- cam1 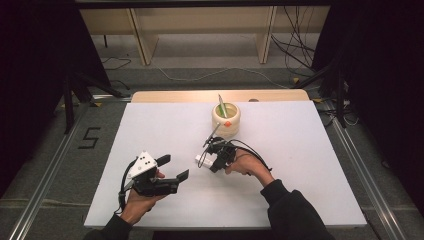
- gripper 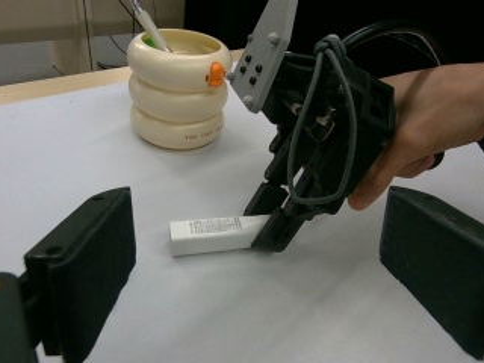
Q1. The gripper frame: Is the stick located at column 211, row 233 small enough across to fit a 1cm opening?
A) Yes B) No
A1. B)

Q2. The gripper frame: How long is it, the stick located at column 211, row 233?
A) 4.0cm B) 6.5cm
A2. B)

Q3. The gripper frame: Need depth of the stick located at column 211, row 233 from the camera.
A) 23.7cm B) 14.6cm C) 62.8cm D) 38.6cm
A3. A)

